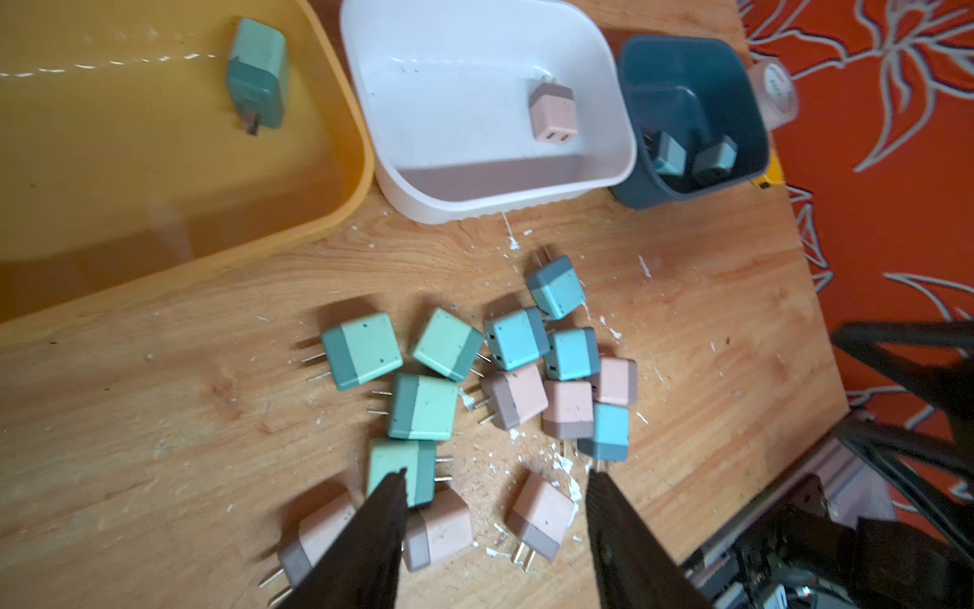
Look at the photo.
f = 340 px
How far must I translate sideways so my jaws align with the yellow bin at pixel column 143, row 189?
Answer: left by 219 millimeters
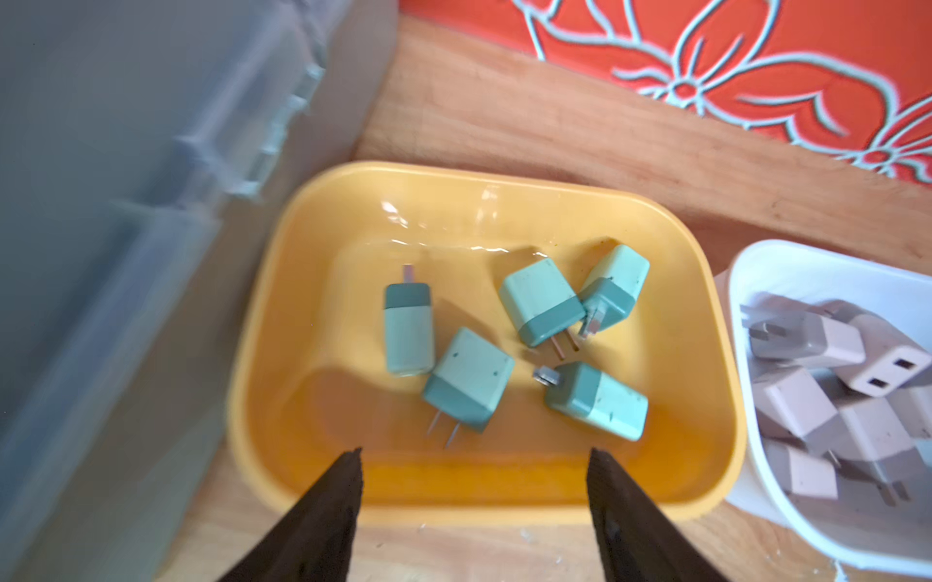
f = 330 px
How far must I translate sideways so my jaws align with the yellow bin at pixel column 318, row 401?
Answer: left by 91 millimeters
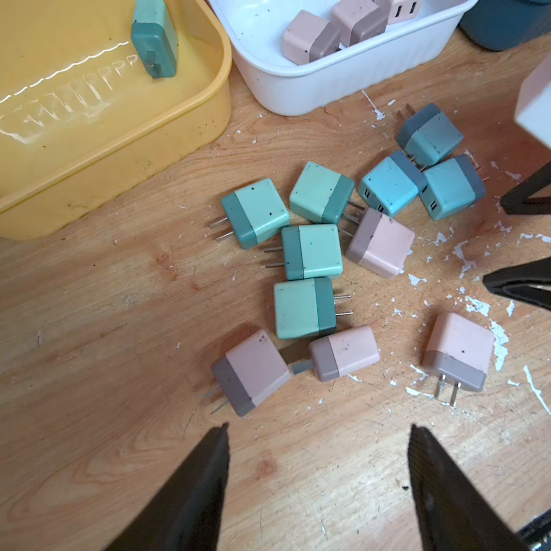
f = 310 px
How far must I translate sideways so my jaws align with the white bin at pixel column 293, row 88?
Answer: left by 18 millimeters
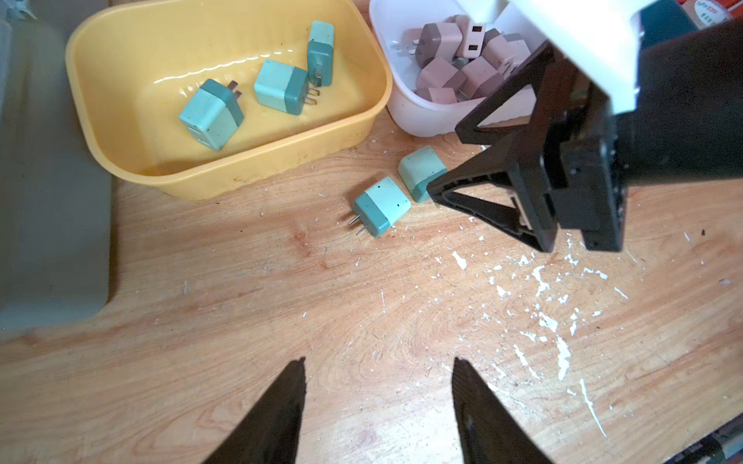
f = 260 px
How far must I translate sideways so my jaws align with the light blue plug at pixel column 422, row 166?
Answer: right by 49 millimeters
